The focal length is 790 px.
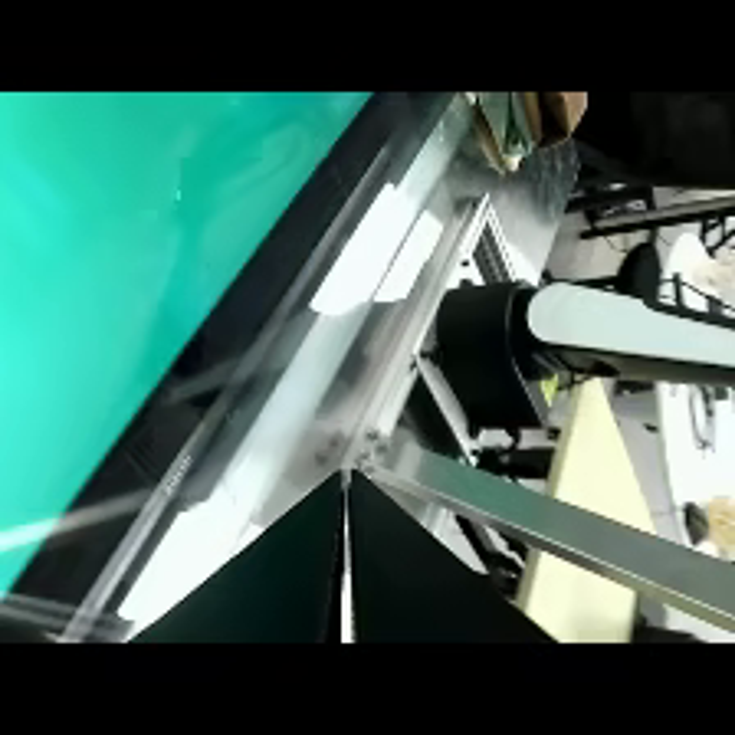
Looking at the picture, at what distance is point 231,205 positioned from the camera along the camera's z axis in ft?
1.788

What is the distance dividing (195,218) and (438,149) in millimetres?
350

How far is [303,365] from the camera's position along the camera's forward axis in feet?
1.955

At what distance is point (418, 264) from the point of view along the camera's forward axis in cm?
75.0

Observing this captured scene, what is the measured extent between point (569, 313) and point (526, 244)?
1.124 ft

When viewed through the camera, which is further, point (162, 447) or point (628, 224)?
point (628, 224)

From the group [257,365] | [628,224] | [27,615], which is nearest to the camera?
[27,615]

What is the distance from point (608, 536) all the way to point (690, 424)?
4.431 ft

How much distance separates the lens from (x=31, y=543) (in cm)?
41.5

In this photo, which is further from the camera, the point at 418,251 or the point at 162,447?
the point at 418,251

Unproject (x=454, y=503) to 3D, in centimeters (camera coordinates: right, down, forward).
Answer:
(7.5, 8.3, 53.2)

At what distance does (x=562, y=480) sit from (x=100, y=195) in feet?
2.129

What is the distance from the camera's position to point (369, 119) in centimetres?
69.3

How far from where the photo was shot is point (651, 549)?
0.452 m

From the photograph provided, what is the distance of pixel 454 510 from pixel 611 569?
4.89 inches

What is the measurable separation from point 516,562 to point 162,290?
0.548 metres

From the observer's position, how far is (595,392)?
103.6 centimetres

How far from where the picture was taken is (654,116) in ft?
5.044

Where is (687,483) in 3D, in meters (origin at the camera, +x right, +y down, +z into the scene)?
(0.716, 0.216, 1.636)

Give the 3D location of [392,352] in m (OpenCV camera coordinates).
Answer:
(0.043, -0.024, 0.693)

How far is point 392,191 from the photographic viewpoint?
0.714m

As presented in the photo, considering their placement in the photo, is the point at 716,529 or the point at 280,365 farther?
the point at 716,529

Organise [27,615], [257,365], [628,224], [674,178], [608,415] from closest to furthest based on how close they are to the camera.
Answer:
[27,615] < [257,365] < [608,415] < [674,178] < [628,224]
